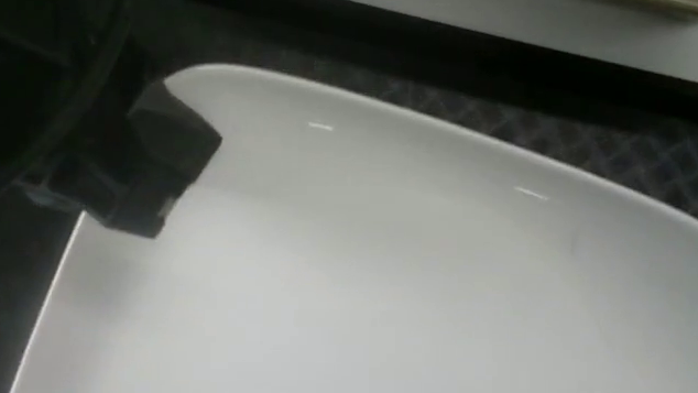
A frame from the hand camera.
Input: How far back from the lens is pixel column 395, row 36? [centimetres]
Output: Along the camera's viewing axis, pixel column 395, row 36 is 37.5 centimetres out.
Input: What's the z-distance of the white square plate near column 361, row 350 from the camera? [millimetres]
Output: Measured from the camera, the white square plate near column 361, row 350 is 358 millimetres away.
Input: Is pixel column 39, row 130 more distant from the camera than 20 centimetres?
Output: yes
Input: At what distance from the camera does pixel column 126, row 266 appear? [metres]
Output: From where the picture was taken, pixel column 126, row 266 is about 0.359 metres away.
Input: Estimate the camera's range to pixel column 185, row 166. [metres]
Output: Pixel column 185, row 166 has a depth from the camera of 0.309 metres.
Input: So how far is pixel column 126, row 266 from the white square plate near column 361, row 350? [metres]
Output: The Euclidean distance from pixel column 126, row 266 to the white square plate near column 361, row 350 measures 0.090 metres.
